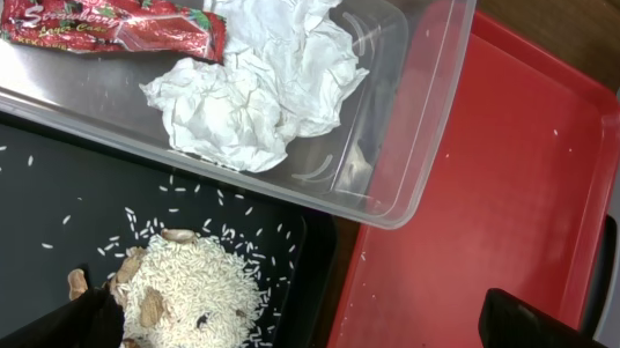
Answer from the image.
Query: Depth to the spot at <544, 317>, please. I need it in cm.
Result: 7.6 cm
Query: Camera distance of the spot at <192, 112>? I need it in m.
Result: 0.245 m
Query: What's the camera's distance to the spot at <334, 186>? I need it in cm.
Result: 31.3 cm
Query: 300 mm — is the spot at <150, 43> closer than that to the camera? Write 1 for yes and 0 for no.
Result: 1
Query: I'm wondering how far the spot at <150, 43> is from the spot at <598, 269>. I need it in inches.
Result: 19.7 in
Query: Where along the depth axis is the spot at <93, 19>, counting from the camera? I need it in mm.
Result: 236 mm
